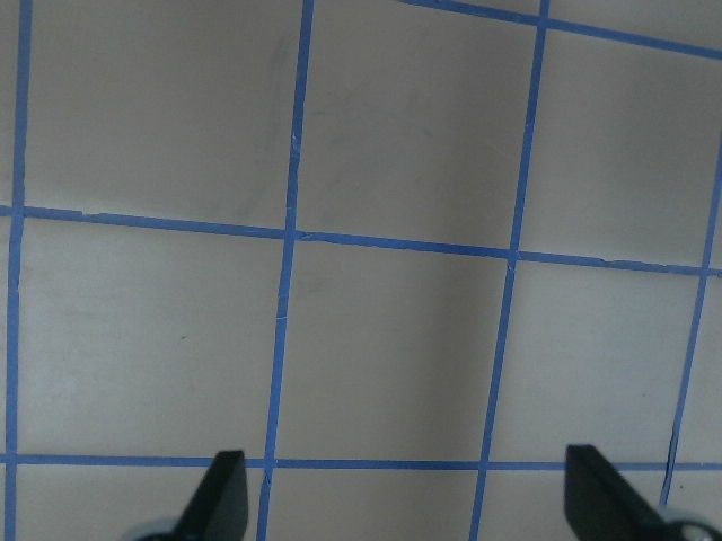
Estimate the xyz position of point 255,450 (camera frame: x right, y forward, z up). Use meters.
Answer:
(-0.110, 0.536, -0.184)

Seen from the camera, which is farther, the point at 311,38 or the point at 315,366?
the point at 315,366

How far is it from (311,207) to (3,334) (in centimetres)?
30.8

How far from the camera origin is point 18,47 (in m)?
0.453

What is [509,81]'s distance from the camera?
52.8 cm

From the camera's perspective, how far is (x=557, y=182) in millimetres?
551

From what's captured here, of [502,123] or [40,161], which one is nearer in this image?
[40,161]

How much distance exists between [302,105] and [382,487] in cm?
40.4

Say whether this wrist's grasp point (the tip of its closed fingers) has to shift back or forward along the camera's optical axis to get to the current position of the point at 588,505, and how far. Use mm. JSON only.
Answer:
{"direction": "back", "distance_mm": 30}

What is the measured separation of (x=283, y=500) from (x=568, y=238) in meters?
0.409

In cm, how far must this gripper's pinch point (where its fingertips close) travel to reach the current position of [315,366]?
38.1

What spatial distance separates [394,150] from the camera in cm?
51.9

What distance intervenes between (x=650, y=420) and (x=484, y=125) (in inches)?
15.41

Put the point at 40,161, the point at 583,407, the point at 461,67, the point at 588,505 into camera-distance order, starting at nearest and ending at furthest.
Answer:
the point at 588,505, the point at 40,161, the point at 461,67, the point at 583,407

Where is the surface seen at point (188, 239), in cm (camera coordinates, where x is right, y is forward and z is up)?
(-16.6, 49.8, 3.0)

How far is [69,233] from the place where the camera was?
480 mm

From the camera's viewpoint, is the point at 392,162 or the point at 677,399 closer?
the point at 392,162

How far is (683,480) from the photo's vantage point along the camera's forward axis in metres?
0.625

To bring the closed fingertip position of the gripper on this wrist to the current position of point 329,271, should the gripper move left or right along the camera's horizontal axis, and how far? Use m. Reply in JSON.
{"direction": "left", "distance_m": 0.045}

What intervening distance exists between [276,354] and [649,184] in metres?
0.436

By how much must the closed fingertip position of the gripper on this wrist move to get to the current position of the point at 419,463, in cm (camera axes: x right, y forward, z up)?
(4.8, 40.7, -15.1)

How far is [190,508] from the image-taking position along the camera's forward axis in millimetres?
115

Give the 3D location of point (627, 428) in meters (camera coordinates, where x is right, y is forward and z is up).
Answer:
(0.305, 0.603, -0.183)

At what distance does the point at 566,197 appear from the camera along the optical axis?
55.5cm

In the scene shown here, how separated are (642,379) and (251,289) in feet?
1.473

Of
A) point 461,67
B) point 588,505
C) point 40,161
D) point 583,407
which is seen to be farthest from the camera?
point 583,407

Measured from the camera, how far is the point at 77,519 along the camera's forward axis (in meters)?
0.516
